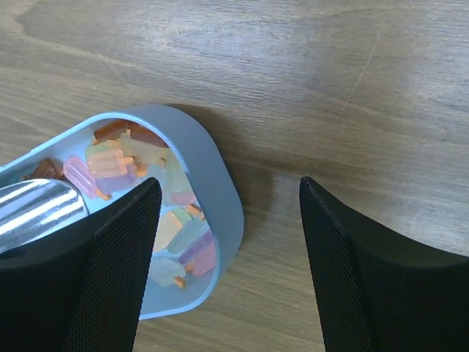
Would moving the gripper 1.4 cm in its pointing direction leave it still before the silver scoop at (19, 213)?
Yes

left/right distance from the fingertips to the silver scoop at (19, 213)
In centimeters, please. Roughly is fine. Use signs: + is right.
-13

